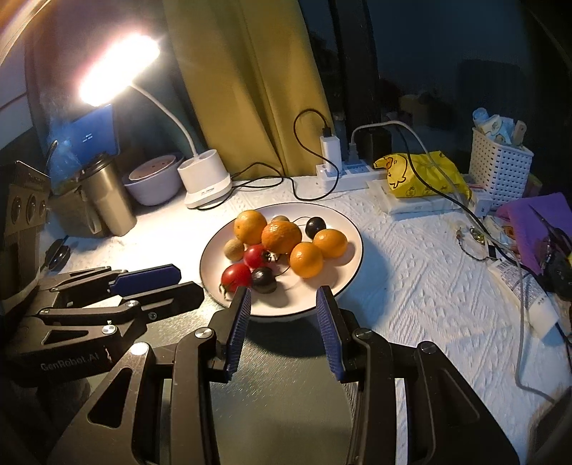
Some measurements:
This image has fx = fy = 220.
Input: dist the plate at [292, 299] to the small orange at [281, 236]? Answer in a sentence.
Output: Measured point to point, the plate at [292, 299] and the small orange at [281, 236] are 66 millimetres apart.
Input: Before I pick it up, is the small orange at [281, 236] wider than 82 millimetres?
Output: no
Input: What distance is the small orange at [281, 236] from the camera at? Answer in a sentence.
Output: Relative to the camera, the small orange at [281, 236] sits at a depth of 230 millimetres.
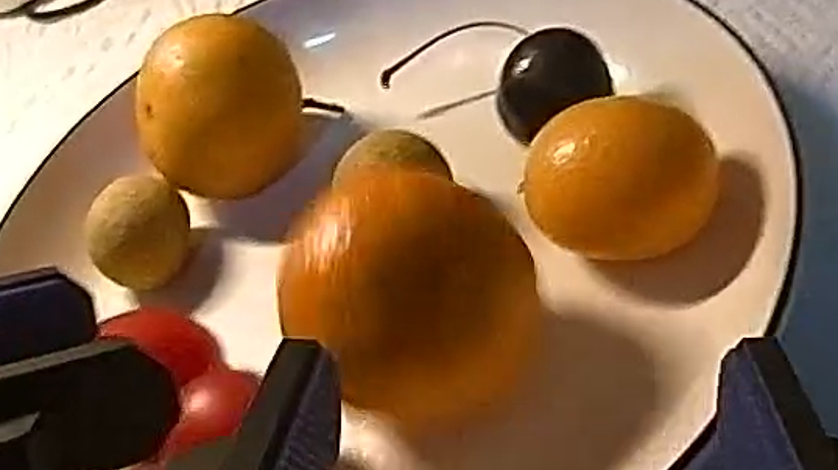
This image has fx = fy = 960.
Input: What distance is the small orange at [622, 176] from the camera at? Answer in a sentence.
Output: Relative to the camera, the small orange at [622, 176] sits at a depth of 173 millimetres.
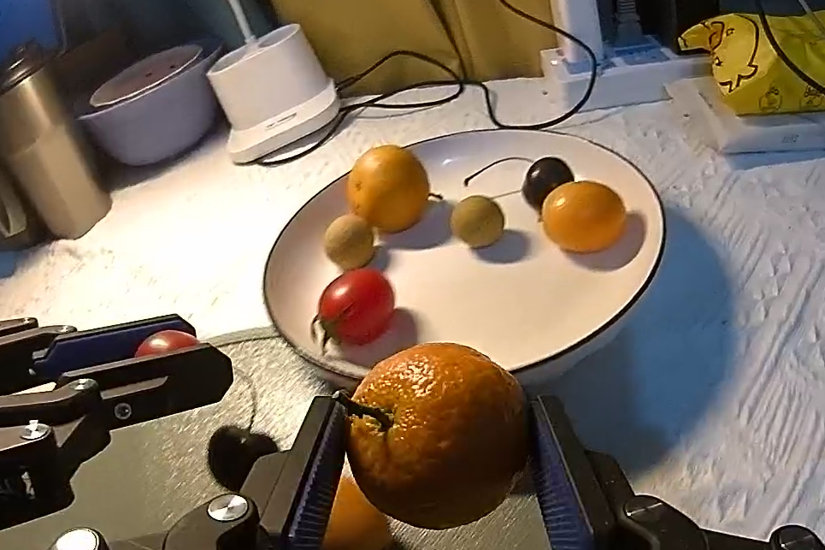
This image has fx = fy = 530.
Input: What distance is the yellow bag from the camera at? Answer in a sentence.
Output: Relative to the camera, the yellow bag sits at a depth of 248 millimetres.
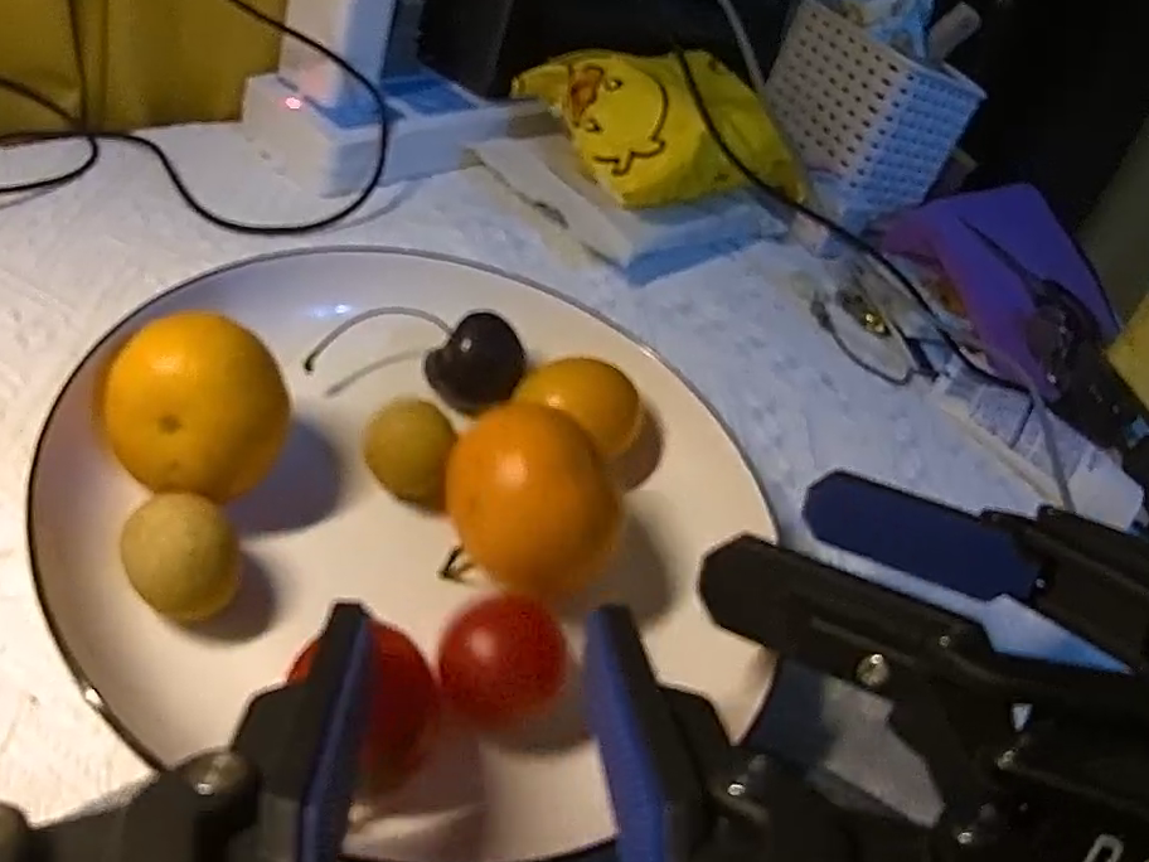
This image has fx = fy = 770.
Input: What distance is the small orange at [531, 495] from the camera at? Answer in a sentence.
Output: Relative to the camera, the small orange at [531, 495] sits at a depth of 155 millimetres.
